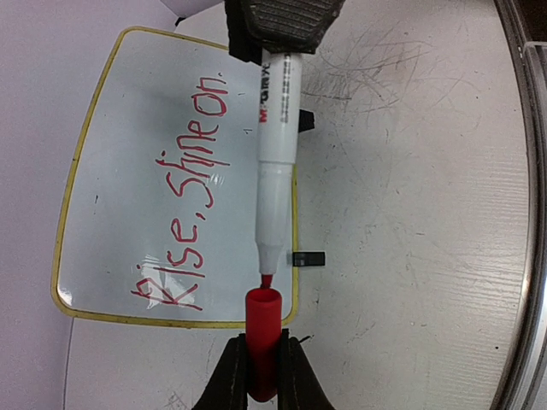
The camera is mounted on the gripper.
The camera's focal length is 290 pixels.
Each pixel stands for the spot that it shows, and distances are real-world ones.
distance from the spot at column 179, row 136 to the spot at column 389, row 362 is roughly 28.0 centimeters
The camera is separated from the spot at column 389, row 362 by 21.4 centimeters.
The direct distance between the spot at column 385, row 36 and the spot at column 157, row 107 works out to 29.1 centimeters.
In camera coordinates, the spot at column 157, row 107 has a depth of 25.5 centimeters.
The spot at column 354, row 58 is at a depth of 32.9 centimeters.
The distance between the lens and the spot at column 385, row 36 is 31.4 centimeters.
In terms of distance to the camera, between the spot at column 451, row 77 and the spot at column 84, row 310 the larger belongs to the spot at column 451, row 77.
